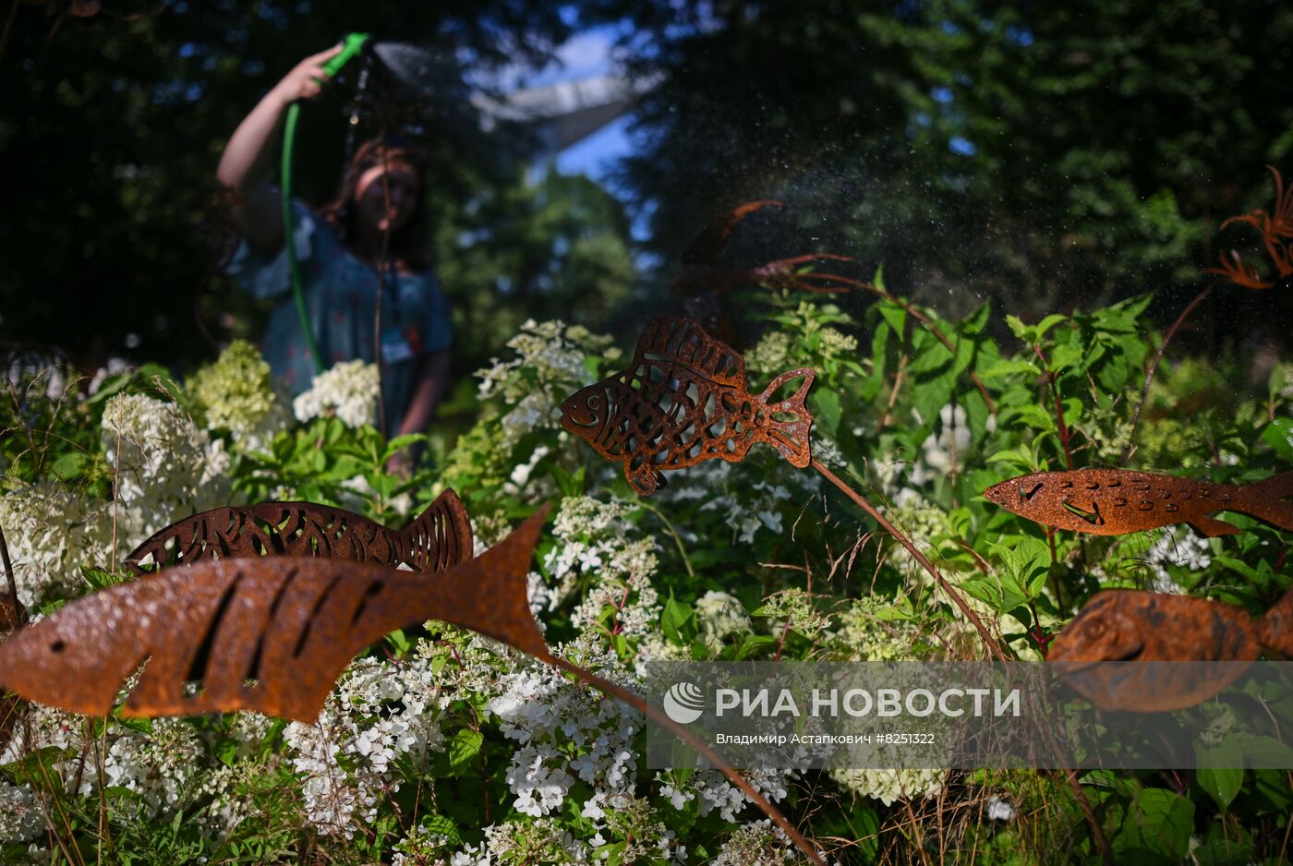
the woman located at <345, 260> real width: 0.38 meters
range the woman located at <345, 260> to the blue dress located at <345, 312>: 0.12 meters
the blue dress located at <345, 312> depth from viewpoint: 2.96 meters
longest extent of the large rusty fish silhouette located at <685, 407>: 0.29 meters
nearer to lens (the woman located at <345, 260> / the large rusty fish silhouette located at <685, 407>): the large rusty fish silhouette
